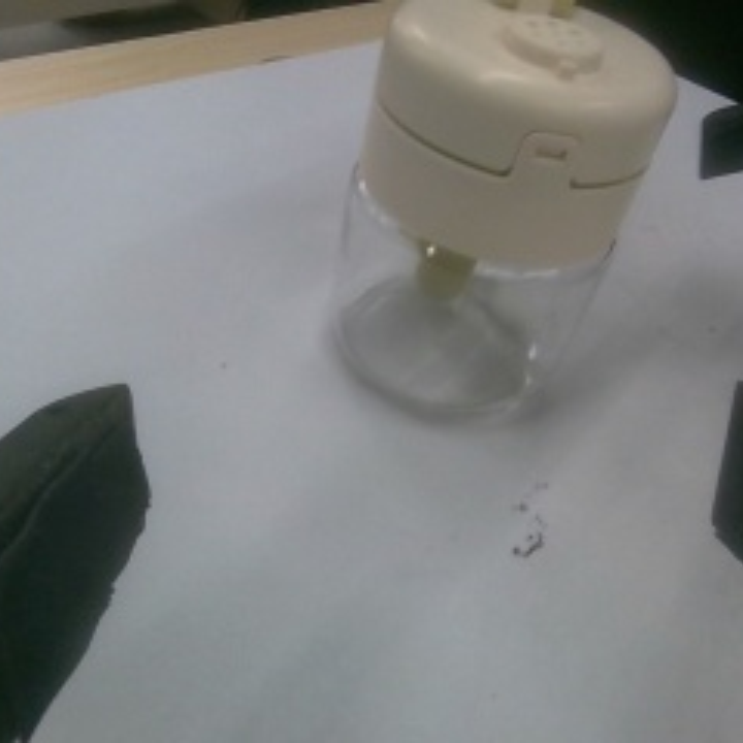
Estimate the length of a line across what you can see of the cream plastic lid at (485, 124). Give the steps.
Physical size ~ 7.1 cm
Edge pixels: (375, 102), (648, 158)
Size in pixels = sqrt((648 - 375)**2 + (158 - 102)**2) = 279 px
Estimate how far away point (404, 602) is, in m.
0.18
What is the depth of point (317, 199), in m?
0.31
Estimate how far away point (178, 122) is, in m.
0.34
